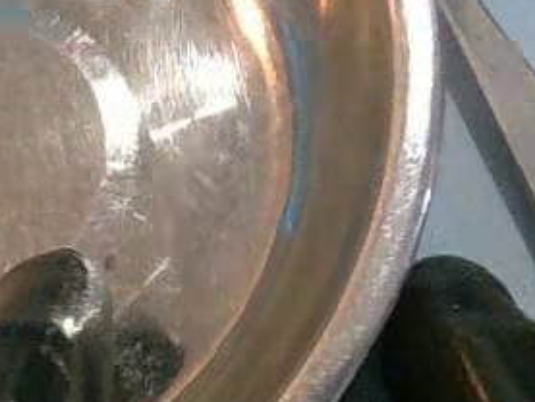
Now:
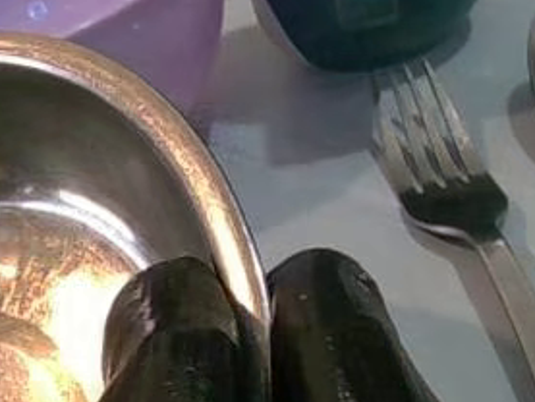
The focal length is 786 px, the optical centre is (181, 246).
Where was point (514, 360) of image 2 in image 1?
[459, 89]
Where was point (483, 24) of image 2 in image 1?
out of view
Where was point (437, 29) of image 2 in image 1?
out of view
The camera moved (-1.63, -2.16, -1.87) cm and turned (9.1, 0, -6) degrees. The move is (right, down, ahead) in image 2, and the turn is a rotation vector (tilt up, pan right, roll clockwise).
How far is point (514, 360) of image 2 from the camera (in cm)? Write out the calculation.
Same point in image 1: (459, 89)
Lens distortion: small
Corrected for the turn = (459, 89) rotated by (-9.1, 0, 6) degrees = (463, 245)
Parallax in y = 245 − 360 = -115 px
Pixels from centre = 245 − 246 = -1 px
Depth = (focal length × move down − pixels from centre × move ahead) / parallax = (786 × (-2.16) − (-1) × (-1.87)) / (-115) = (-1697.76 − 1.87) / (-115) = -1699.63 / (-115) = 14.8 cm
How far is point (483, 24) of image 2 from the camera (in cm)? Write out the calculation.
Same point in image 1: out of view, so can't triangulate
Estimated depth ≈ 25.3 cm
